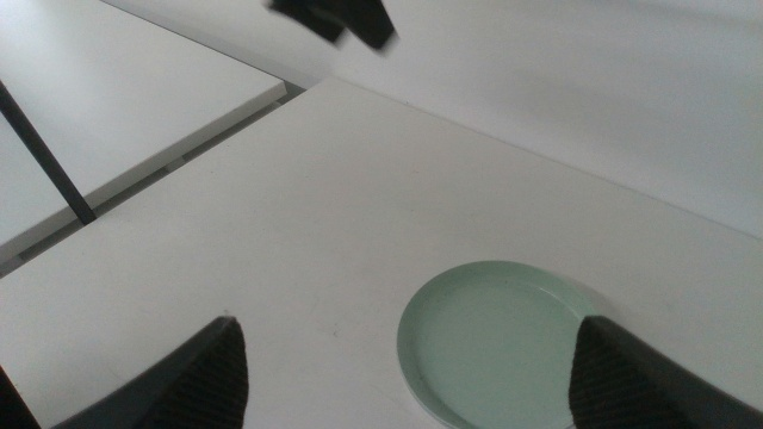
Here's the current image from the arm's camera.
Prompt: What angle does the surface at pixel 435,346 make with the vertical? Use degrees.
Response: 89 deg

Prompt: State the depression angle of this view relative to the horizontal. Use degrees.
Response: 45 deg

